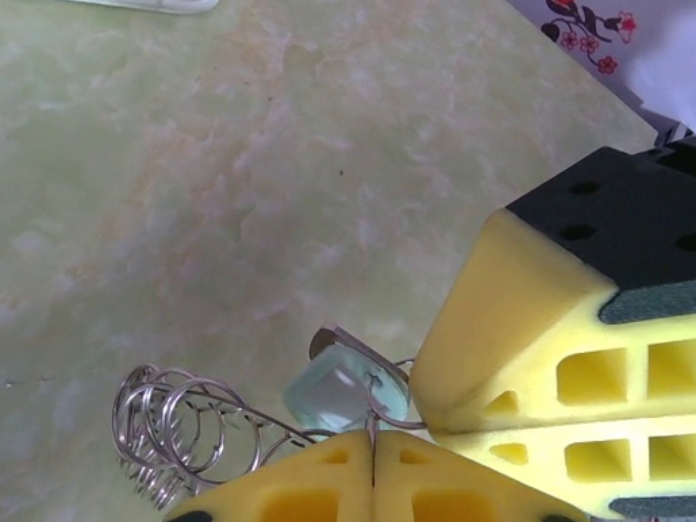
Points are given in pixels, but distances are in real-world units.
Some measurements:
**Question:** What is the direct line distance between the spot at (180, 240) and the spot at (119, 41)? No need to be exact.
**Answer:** 15 centimetres.

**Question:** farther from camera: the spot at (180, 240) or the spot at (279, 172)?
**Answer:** The spot at (279, 172).

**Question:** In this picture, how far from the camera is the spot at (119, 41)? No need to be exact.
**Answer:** 34 centimetres.

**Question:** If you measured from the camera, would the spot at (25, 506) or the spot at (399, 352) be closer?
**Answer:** The spot at (25, 506).

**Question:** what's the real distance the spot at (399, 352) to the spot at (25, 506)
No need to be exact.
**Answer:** 19 centimetres.

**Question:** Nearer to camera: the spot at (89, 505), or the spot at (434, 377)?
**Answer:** The spot at (434, 377).

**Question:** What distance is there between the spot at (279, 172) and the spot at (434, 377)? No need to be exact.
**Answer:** 27 centimetres.

